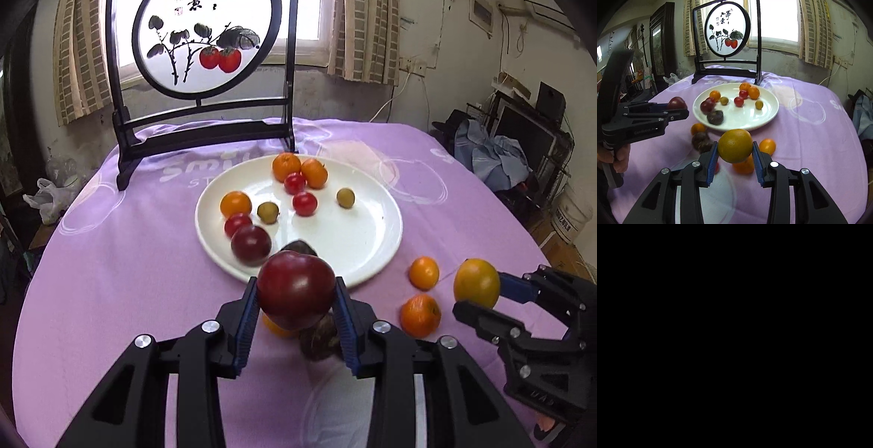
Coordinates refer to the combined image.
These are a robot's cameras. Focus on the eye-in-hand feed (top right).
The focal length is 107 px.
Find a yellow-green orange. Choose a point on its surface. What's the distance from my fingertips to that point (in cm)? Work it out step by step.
Where the fingertips would meet: pixel (736, 146), depth ≈ 12.9 cm
Yellow-green orange: pixel (735, 145), depth ≈ 10.2 cm
Ahead = object depth − fingertip depth = 10.2 − 12.9 = -2.7 cm
Right of the fingertips ≈ -0.2 cm
Down from the fingertips ≈ -0.8 cm
Distance = √(ahead² + right² + down²) = √((-2.7)² + (-0.2)² + (-0.8)²) = 2.8 cm
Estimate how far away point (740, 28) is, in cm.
31.1
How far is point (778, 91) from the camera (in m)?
0.40
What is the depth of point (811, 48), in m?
0.52
